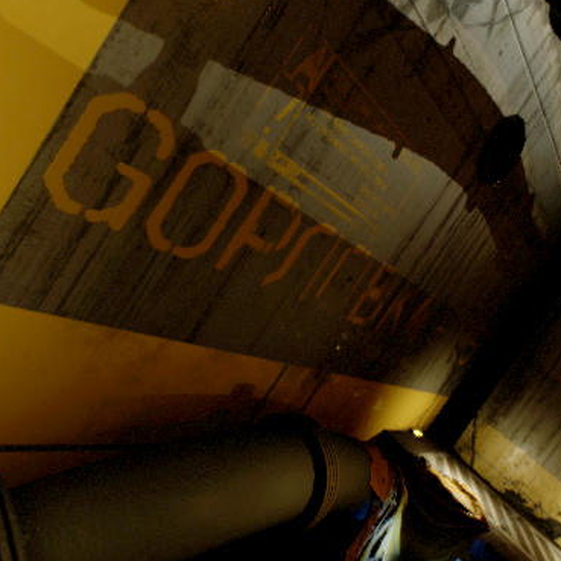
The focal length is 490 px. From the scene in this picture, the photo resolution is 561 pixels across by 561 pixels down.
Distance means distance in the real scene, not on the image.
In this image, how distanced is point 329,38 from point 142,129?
1471mm

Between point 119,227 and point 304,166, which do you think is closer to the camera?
point 119,227

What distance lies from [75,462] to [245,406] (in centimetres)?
160

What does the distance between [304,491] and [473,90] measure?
158 inches

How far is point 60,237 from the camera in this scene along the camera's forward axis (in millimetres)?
2999

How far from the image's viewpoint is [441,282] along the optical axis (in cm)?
629

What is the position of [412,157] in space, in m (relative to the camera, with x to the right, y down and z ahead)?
(1.30, -1.20, 4.58)

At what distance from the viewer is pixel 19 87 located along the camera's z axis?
2478mm

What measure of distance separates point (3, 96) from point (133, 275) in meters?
1.34

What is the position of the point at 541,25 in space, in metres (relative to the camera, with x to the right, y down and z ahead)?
(2.74, -2.67, 4.73)

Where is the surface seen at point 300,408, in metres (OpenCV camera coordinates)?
(0.26, 1.47, 5.71)

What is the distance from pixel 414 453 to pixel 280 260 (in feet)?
15.4

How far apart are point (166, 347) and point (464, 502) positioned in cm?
512

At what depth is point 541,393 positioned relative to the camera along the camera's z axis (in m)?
8.09

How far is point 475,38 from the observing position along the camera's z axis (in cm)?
423

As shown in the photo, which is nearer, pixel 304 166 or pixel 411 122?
pixel 304 166

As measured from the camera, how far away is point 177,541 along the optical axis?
3.06 meters

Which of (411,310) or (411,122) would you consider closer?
(411,122)

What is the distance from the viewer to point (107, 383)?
12.5 feet

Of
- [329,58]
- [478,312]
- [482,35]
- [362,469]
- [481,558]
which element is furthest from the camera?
[478,312]

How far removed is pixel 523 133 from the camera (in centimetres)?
547

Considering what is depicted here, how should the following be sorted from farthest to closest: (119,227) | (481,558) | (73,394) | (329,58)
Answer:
(481,558) > (73,394) > (329,58) > (119,227)

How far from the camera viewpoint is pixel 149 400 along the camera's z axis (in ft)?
13.7
